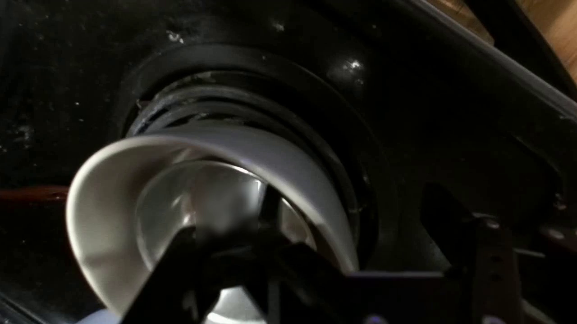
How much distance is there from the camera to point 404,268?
0.794ft

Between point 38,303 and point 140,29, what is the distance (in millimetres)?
417

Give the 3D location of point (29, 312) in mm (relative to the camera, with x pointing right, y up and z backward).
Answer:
(-355, -203, -449)

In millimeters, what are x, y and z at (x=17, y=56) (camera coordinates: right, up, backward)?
(-213, 83, -258)

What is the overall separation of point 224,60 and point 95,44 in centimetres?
10.1

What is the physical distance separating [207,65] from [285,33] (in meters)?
0.06

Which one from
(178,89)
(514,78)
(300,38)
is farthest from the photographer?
(178,89)

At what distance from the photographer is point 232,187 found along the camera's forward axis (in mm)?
239

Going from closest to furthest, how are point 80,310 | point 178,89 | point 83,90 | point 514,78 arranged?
point 514,78 < point 178,89 < point 83,90 < point 80,310

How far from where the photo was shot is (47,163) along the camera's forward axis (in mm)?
305

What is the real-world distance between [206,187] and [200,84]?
7.4 centimetres

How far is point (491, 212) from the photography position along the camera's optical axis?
0.20m

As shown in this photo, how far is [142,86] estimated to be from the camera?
0.765 ft

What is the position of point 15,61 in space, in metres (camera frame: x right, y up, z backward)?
(-0.217, 0.080, -0.261)

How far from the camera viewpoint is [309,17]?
7.23 inches

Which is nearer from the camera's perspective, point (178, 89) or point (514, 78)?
point (514, 78)

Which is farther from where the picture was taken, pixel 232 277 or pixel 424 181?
pixel 424 181

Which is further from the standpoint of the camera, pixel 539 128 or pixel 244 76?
pixel 244 76

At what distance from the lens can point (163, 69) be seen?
0.22 metres

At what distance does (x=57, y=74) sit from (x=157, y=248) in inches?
6.10

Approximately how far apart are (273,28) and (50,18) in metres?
0.17

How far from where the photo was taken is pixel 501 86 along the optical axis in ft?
0.55

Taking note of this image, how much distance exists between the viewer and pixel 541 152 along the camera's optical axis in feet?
0.58
